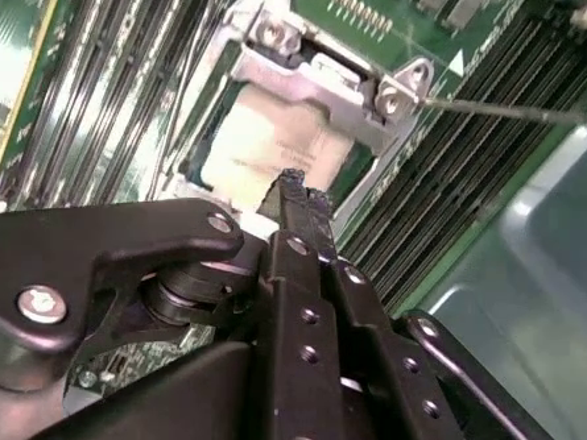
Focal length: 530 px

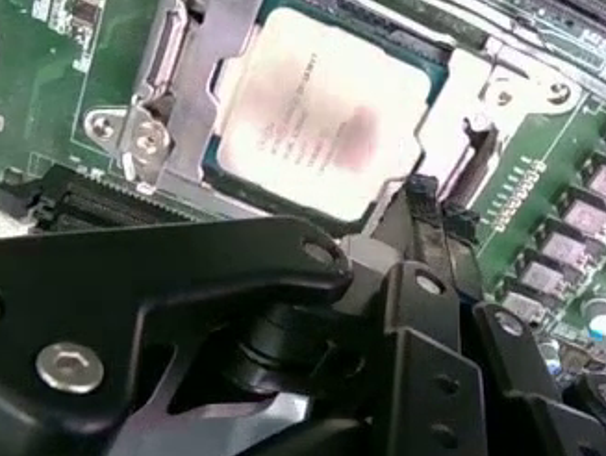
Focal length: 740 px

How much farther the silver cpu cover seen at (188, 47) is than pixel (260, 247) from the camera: 6.1 centimeters.
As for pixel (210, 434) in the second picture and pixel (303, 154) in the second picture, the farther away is pixel (210, 434) in the second picture.
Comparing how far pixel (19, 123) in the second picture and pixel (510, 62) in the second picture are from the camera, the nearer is pixel (510, 62) in the second picture.
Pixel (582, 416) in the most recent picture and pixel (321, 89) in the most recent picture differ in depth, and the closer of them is pixel (582, 416) in the most recent picture.
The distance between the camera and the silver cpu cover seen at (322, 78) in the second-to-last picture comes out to 16.4 centimeters.
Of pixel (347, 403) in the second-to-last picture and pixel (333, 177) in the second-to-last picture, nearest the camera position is pixel (347, 403) in the second-to-last picture.
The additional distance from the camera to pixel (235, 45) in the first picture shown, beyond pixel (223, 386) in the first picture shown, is 9.0 centimeters.
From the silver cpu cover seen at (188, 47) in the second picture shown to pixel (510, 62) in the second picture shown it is 7.1 centimeters.
